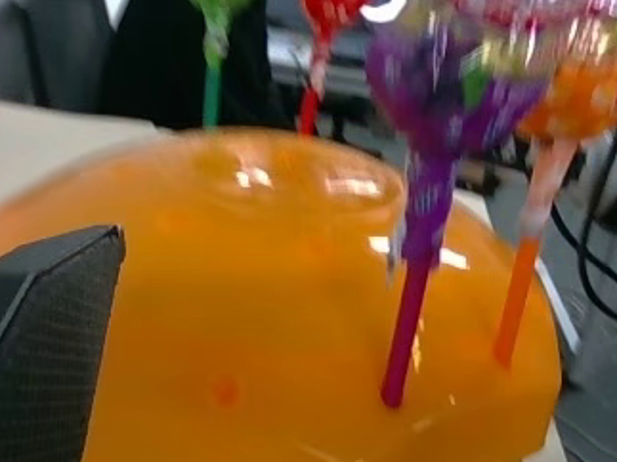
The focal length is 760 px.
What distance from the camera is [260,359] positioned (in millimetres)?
135

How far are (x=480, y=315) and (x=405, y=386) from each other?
0.029 meters

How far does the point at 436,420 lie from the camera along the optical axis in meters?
0.138

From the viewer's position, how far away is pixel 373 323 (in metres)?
0.144

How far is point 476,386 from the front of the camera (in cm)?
14.5

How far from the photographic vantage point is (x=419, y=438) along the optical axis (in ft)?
0.446

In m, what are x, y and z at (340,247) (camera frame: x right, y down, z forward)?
(0.007, 0.003, 0.158)

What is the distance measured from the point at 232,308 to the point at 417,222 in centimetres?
3.8

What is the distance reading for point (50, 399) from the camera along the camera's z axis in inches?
3.04

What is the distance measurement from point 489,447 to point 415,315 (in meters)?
0.032

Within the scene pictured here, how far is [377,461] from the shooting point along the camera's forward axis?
13.1 cm

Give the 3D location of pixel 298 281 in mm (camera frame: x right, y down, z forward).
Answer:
(-2, 10, 147)

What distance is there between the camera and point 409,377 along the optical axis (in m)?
0.140

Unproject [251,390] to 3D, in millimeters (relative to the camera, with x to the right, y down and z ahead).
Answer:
(-10, 28, 132)

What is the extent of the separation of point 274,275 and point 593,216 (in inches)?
13.76

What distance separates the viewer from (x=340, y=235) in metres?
0.162

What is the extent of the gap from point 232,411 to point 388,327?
3.4cm
